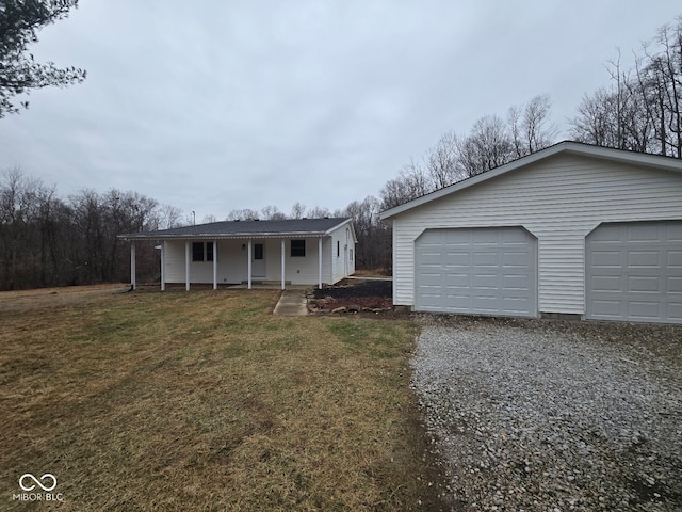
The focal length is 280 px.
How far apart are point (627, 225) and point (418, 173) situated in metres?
20.4

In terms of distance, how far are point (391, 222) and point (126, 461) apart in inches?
299

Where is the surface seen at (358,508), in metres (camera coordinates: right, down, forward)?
(0.11, 1.64, 1.84)

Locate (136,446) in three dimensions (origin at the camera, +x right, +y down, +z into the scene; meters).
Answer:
(-1.77, 1.65, 2.44)

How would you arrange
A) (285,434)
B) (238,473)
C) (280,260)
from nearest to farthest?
(238,473) → (285,434) → (280,260)

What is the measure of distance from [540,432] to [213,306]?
9.05 meters

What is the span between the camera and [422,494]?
6.38 ft

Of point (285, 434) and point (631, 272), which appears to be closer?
point (285, 434)

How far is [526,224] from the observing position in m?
6.98

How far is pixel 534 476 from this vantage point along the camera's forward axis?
209cm

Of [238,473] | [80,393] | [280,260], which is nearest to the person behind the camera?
[238,473]

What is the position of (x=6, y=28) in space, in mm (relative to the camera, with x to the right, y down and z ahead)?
(-8470, -5768, 7148)

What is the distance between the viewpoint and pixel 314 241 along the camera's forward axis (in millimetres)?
14055

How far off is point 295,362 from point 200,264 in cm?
1265

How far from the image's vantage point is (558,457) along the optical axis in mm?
2312

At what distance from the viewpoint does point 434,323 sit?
6957mm

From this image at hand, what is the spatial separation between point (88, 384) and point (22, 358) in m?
2.22

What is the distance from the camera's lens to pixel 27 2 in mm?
7062

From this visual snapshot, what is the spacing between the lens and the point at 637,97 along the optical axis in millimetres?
13945

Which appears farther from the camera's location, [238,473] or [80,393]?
[80,393]

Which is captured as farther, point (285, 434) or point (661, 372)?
point (661, 372)

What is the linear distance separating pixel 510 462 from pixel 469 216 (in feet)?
20.3

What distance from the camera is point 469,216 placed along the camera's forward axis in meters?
7.44
